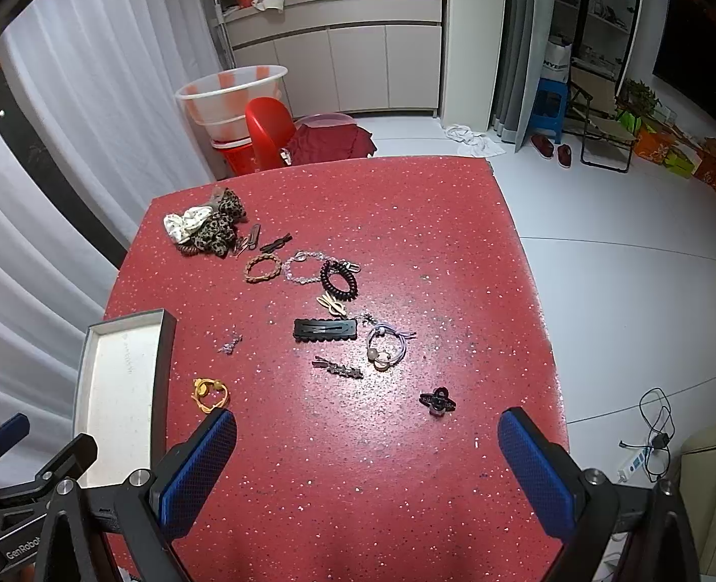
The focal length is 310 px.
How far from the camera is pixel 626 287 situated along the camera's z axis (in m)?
0.98

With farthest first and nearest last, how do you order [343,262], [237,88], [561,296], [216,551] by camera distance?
[561,296], [237,88], [343,262], [216,551]

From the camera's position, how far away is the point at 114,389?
37.2 centimetres

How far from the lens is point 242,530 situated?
0.27 m

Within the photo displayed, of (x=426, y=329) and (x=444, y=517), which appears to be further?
(x=426, y=329)

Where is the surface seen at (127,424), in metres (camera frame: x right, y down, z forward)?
(-0.350, 0.188, 0.340)

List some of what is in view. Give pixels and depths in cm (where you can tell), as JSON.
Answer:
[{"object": "beaded dark bracelet", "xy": [339, 281]}, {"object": "purple hair tie", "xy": [386, 349]}, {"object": "power strip", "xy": [638, 460]}, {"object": "shallow grey tray", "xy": [165, 372], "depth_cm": 37.3}, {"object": "black hair clip", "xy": [325, 329], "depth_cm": 38.7}, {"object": "yellow hair tie", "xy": [210, 393]}]

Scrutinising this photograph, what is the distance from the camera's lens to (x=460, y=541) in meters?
0.24

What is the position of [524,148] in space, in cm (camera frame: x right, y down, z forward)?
(93.7, -84.4, 146.3)

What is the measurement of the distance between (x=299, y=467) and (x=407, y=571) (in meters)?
0.17

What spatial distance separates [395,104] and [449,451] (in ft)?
5.95

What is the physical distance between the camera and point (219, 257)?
0.48m

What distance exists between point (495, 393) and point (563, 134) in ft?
6.91

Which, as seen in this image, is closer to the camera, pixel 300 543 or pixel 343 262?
pixel 300 543

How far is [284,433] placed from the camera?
0.33 m

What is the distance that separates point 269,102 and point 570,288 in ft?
4.22

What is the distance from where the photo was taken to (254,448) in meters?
0.32

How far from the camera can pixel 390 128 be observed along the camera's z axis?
162.0cm
